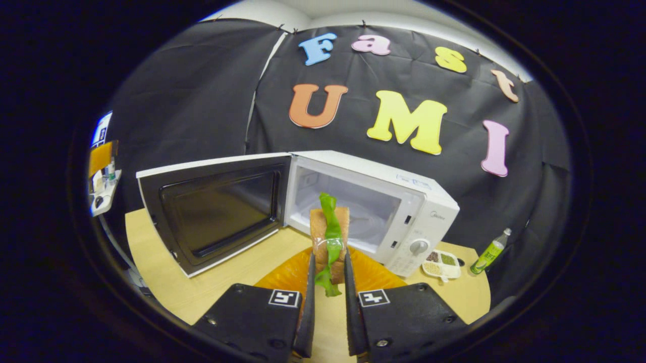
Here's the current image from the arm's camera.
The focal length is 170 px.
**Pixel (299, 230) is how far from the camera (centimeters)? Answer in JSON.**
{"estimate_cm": 50}

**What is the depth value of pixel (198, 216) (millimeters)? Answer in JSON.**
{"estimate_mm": 225}

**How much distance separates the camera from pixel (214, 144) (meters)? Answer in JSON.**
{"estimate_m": 0.77}

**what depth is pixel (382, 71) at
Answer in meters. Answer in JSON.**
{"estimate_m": 0.58}

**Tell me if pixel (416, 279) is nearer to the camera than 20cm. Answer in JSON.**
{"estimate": false}

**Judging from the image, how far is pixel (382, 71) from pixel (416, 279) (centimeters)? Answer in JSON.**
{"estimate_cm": 99}

